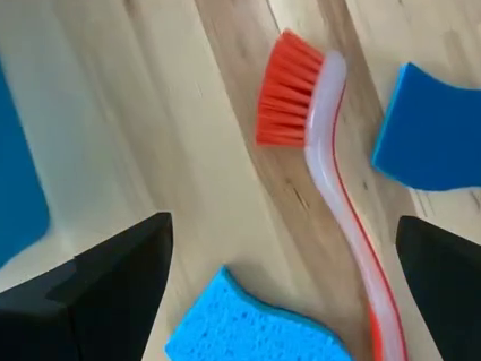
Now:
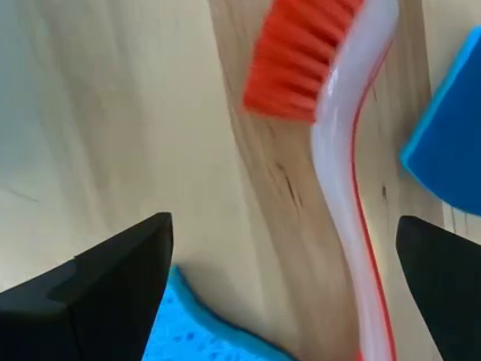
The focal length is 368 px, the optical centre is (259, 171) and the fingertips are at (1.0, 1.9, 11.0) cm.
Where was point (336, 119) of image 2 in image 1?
[320, 141]
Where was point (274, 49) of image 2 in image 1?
[270, 103]
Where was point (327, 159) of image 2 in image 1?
[319, 169]
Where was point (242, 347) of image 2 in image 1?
[283, 318]
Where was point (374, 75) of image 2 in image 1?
[338, 108]
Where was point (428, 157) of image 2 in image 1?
[390, 157]
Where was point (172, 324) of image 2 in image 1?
[229, 307]
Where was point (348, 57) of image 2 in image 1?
[319, 100]
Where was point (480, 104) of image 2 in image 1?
[416, 115]
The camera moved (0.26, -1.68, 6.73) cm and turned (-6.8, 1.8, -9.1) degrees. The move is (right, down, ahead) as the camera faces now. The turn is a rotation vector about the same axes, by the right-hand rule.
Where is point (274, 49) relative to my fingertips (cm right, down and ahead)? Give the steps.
Match in image 1: (270, 103)
Lens distortion: small
Without the rotation = (270, 103) rotated by (6.8, -1.8, 9.1) degrees = (273, 59)
Shift in y = 59 − 49 = 10 px
Pixels from centre = 59 − 171 = -112 px
Depth = (focal length × move down − pixels from centre × move ahead) ÷ shift = (368 × (-1.68) − (-112) × 6.73) ÷ 10 = (-618.24 − (-753.76)) ÷ 10 = 135.52 ÷ 10 = 13.6 cm
Right of the camera = (x − centre x) × depth ÷ focal length = (274 − 259) × 13.6 ÷ 368 = 0.6 cm
Down from the camera = (y − centre y) × depth ÷ focal length = (49 − 171) × 13.6 ÷ 368 = -4.5 cm
From the fingertips = (right, down, depth) − fingertips = (0.6, -4.5, 13.6) − (1.0, 1.9, 11.0) = (-0.4, -6.4, 2.6) cm
Between the fingers? no
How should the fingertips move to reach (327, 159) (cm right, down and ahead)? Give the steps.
Match in image 1: (319, 169)
Lens distortion: small
Without the rotation = (319, 169) rotated by (6.8, -1.8, 9.1) degrees = (311, 134)
Shift in y = 134 − 159 = -25 px
Pixels from centre = 134 − 171 = -37 px
Depth = (focal length × move down − pixels from centre × move ahead) ÷ shift = (368 × (-1.68) − (-37) × 6.73) ÷ (-25) = (-618.24 − (-249.01)) ÷ (-25) = -369.23 ÷ (-25) = 14.8 cm
Right of the camera = (x − centre x) × depth ÷ focal length = (327 − 259) × 14.8 ÷ 368 = 2.7 cm
Down from the camera = (y − centre y) × depth ÷ focal length = (159 − 171) × 14.8 ÷ 368 = -0.5 cm
From the fingertips = (right, down, depth) − fingertips = (2.7, -0.5, 14.8) − (1.0, 1.9, 11.0) = (1.7, -2.4, 3.8) cm
Between the fingers? no
